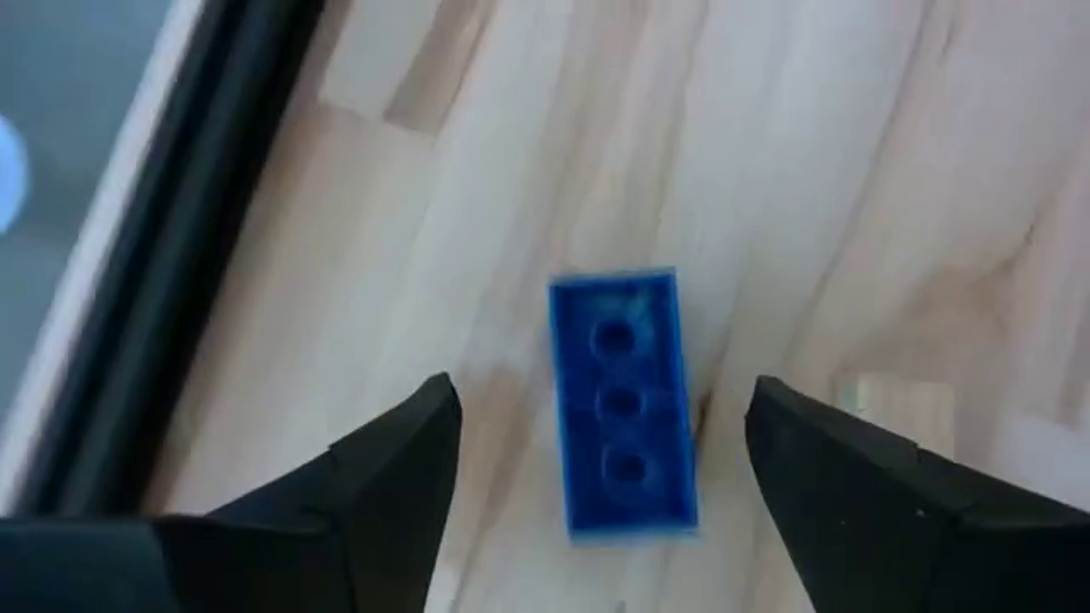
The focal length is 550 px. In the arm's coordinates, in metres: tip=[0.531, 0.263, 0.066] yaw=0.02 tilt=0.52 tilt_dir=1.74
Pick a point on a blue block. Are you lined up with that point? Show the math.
Blue block: pixel (619, 365)
Going straight down, the gripper lands at: (601, 406)
Error right in the picture ≈ 0.005 m
Error up in the picture ≈ 0.010 m
Picture right, in the arm's axes = (cos(yaw), sin(yaw)) = (cos(0.02), sin(0.02)) = (1.000, 0.020)
Picture up, in the arm's axes = (-sin(yaw), cos(yaw)) = (-0.020, 1.000)
Move = error right × picture right + error up × picture up = 0.005 × (1.000, 0.020) + 0.010 × (-0.020, 1.000) = (0.005, 0.010) m
New position = tip + move = (0.531, 0.263) + (0.005, 0.010) = (0.536, 0.273) m
Distance to move = √(0.005² + 0.010²) = 0.011 m
Lined up (within 0.02 m)? 0.011 < 0.02, so yes
